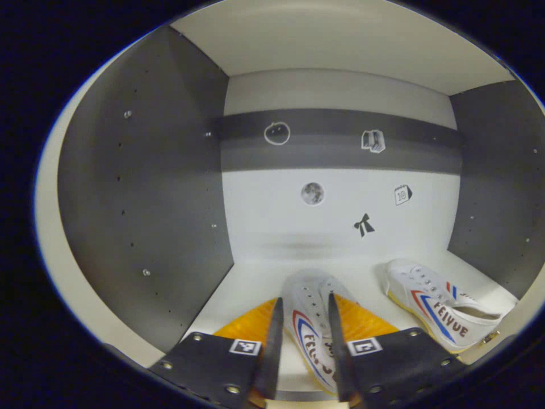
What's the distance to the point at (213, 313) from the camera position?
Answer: Approx. 21.9 centimeters
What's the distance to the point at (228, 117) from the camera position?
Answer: Approx. 30.4 centimeters
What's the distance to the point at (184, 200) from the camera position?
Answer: Approx. 22.7 centimeters
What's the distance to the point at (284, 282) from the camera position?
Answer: Approx. 29.7 centimeters
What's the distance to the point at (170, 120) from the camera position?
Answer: Approx. 17.3 centimeters
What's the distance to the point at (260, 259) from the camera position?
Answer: Approx. 37.0 centimeters
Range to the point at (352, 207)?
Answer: Approx. 31.5 centimeters
